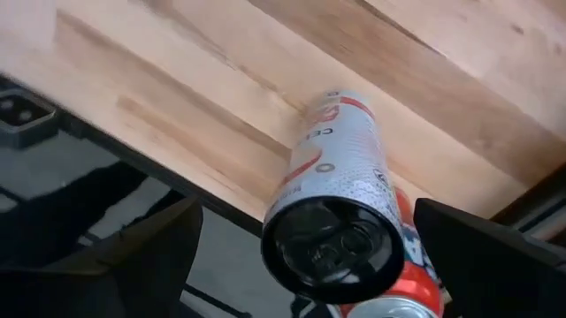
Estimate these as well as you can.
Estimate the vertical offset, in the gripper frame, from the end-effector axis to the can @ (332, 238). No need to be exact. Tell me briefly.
Shift 9 millimetres down to line up.
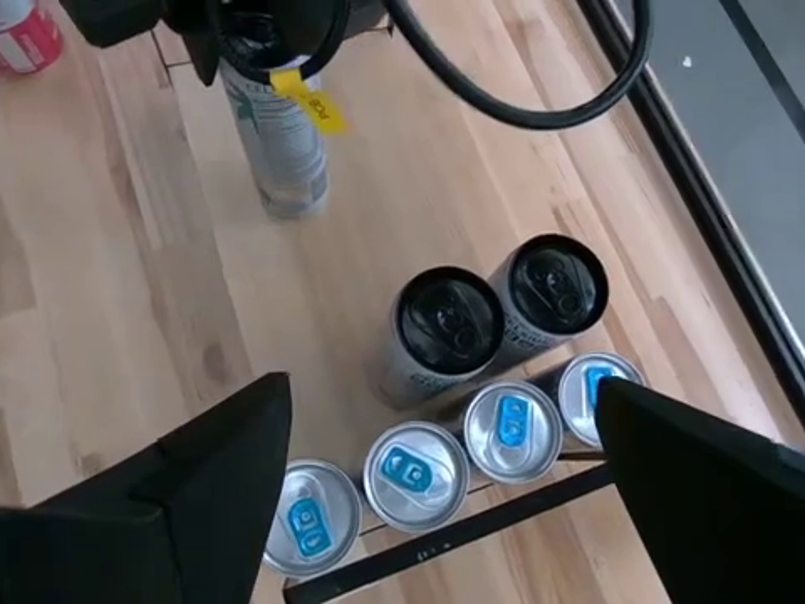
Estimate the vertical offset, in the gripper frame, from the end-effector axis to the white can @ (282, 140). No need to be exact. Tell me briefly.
Shift 31 millimetres up to line up.
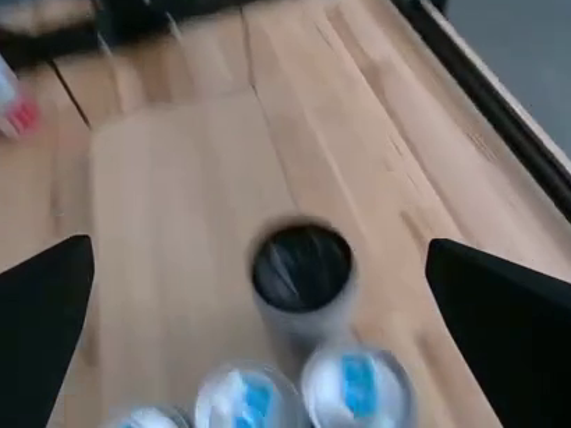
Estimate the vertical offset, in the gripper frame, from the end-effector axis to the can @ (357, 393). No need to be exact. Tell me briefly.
Shift 115 millimetres down to line up.
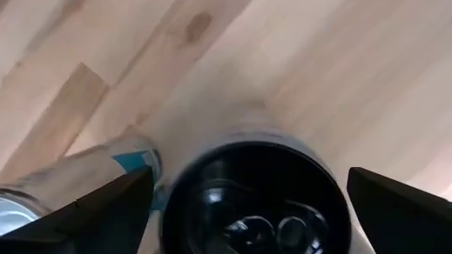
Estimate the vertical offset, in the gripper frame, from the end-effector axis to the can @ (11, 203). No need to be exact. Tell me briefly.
Shift 10 millimetres down to line up.
